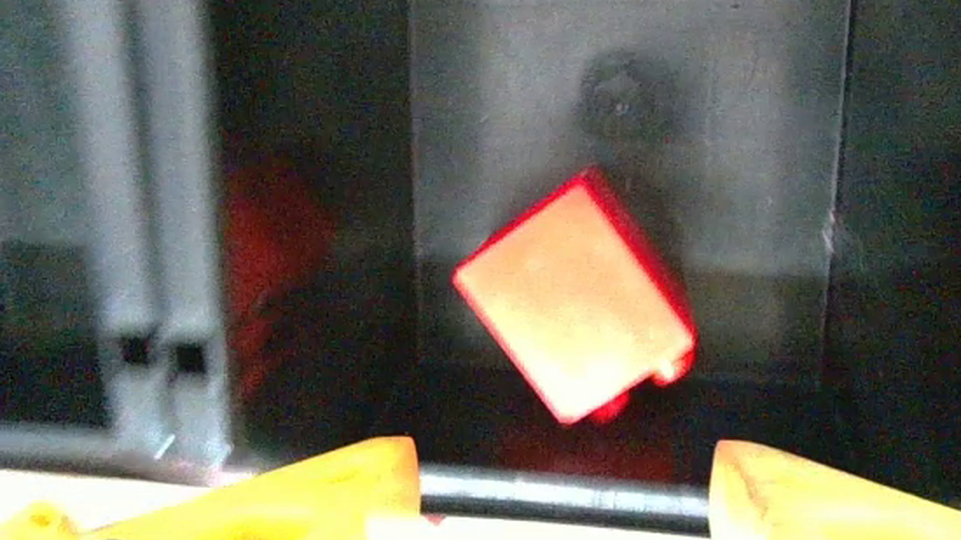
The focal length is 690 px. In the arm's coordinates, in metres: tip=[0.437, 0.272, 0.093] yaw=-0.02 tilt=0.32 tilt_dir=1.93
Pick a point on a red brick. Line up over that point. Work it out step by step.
Red brick: pixel (573, 294)
Where the gripper would land: (591, 364)
Gap right in the image: about -0.004 m
Gap up in the image: about 0.014 m
Image right, in the arm's axes = (cos(yaw), sin(yaw)) = (cos(-0.02), sin(-0.02)) = (1.000, -0.020)
Image up, in the arm's axes = (-sin(yaw), cos(yaw)) = (0.020, 1.000)
Move = gap right * image right + gap up * image up = -0.004 * (1.000, -0.020) + 0.014 * (0.020, 1.000) = (-0.004, 0.014) m
Target = tip + move = (0.437, 0.272) + (-0.004, 0.014) = (0.433, 0.286) m
Distance to move = sqrt((-0.004)^2 + 0.014^2) = 0.015 m
Lined up before the move (within 0.02 m)? 0.015 < 0.02, so yes
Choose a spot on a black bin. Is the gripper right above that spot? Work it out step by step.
Black bin: pixel (629, 35)
Where the gripper would land: (591, 364)
Gap right in the image: about 0.005 m
Gap up in the image: about 0.065 m
Image right, in the arm's axes = (cos(yaw), sin(yaw)) = (cos(-0.02), sin(-0.02)) = (1.000, -0.020)
Image up, in the arm's axes = (-sin(yaw), cos(yaw)) = (0.020, 1.000)
Move = gap right * image right + gap up * image up = 0.005 * (1.000, -0.020) + 0.065 * (0.020, 1.000) = (0.006, 0.065) m
Target = tip + move = (0.437, 0.272) + (0.006, 0.065) = (0.443, 0.337) m
Distance to move = sqrt(0.006^2 + 0.065^2) = 0.065 m
Lined up (within 0.02 m)? 0.065 >= 0.02, so no
